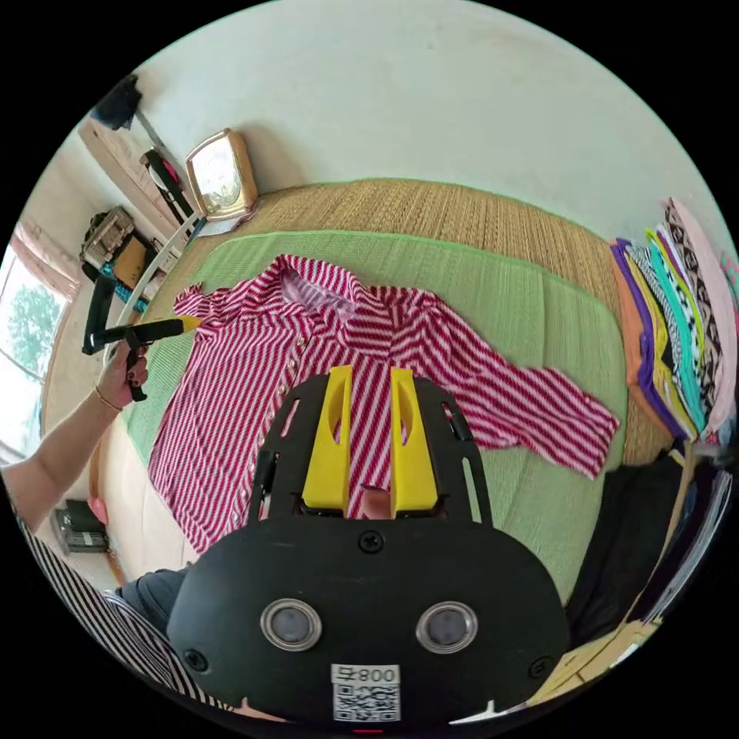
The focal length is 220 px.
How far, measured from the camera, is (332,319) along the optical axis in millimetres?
301

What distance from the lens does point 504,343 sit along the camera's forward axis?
0.815 feet

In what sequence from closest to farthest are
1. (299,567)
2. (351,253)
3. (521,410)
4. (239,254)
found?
(299,567)
(521,410)
(351,253)
(239,254)

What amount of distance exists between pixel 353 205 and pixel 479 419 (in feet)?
1.606

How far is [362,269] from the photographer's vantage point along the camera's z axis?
330mm

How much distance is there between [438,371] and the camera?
0.829 ft

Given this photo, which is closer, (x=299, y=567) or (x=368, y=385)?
(x=299, y=567)

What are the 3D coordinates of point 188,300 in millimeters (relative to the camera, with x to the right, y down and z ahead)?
(-440, -188, 406)

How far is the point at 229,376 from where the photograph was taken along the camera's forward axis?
0.320 metres

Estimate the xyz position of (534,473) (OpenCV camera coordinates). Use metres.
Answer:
(0.194, 0.111, 0.195)

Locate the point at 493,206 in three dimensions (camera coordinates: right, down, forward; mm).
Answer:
(262, -355, 324)

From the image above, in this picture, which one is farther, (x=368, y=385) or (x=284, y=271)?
(x=284, y=271)

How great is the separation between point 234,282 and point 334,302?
28.1 centimetres

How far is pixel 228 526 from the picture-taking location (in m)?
0.229

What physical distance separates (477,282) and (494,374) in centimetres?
14.6

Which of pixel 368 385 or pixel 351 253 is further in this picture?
pixel 351 253

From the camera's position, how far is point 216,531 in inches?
9.16

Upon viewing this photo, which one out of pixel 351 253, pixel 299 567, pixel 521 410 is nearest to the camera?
pixel 299 567

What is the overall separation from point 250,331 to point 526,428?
16.65 inches

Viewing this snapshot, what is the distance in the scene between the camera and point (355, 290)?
286 mm

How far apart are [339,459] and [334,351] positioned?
0.229m

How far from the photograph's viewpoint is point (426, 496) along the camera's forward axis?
61mm

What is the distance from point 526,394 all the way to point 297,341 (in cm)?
31.0
